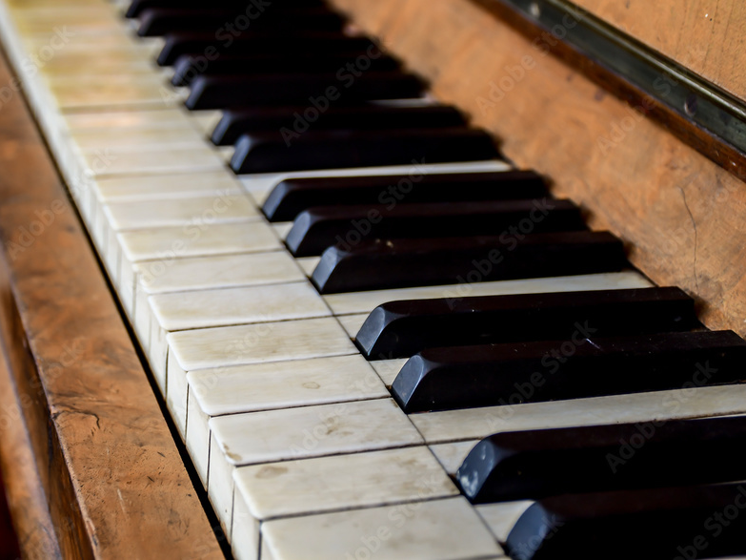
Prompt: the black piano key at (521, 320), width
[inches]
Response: 0.4 in

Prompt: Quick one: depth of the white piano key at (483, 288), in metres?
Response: 0.375 m

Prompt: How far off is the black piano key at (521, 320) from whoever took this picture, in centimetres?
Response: 35.5 cm

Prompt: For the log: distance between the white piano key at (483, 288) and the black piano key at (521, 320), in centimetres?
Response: 2.3 cm

